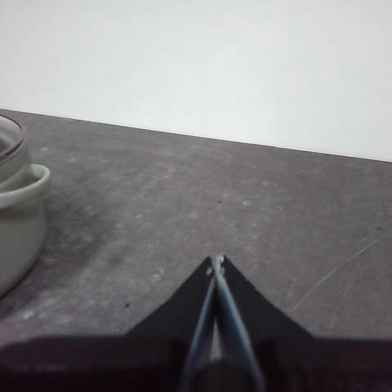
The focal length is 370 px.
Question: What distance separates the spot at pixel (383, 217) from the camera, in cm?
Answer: 51.7 cm

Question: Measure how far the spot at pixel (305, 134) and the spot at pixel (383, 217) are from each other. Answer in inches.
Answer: 11.3 in

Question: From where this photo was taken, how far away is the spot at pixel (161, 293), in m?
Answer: 0.372 m

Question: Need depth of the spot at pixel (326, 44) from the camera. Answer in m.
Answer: 0.671 m

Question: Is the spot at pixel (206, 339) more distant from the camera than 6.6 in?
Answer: No

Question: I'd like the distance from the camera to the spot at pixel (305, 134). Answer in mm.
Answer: 754 mm

